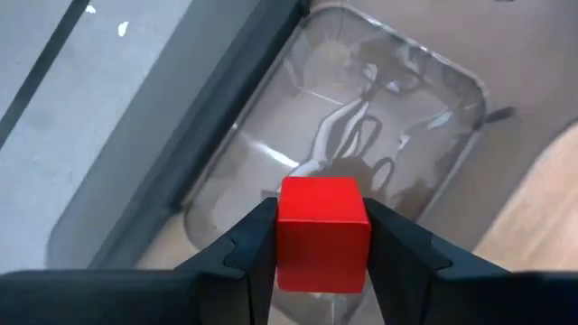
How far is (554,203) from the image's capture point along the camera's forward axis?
0.157 metres

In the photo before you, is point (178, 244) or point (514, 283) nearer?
point (514, 283)

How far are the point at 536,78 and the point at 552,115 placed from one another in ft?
0.072

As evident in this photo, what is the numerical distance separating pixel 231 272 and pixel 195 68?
0.463 feet

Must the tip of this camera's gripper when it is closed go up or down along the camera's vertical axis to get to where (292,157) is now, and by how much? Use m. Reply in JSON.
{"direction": "up", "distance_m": 0.024}

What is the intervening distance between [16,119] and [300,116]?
151.2cm

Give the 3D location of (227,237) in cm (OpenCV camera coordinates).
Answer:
(-1.6, 1.8, 7.4)

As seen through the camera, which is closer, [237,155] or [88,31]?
[237,155]

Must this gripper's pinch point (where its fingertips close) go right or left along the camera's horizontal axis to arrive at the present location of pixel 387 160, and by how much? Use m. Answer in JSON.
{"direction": "right", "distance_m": 0.046}

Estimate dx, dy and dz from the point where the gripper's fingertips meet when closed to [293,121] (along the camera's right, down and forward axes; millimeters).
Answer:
(-8, -46, 70)

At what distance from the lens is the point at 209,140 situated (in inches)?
6.71

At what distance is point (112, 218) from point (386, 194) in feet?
0.521

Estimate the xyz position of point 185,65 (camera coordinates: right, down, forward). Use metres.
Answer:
(-0.062, -0.059, 0.171)

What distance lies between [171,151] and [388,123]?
12.6 cm

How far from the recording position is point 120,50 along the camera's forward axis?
1126mm

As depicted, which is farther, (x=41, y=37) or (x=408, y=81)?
(x=41, y=37)

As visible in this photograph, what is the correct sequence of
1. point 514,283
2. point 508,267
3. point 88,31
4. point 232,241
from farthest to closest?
point 88,31 > point 508,267 > point 232,241 > point 514,283

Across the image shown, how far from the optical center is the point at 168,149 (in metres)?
0.165

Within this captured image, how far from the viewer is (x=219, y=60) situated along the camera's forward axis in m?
0.163

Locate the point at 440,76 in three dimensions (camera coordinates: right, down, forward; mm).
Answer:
(86, -52, 168)

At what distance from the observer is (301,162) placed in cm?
17.8

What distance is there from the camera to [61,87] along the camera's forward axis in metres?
1.160

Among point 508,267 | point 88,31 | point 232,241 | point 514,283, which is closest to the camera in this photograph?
point 514,283

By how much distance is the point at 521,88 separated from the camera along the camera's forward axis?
0.530ft

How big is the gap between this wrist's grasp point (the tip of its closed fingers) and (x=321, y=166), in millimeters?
69

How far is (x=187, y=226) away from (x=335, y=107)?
11.8 centimetres

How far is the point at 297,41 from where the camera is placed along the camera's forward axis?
0.180m
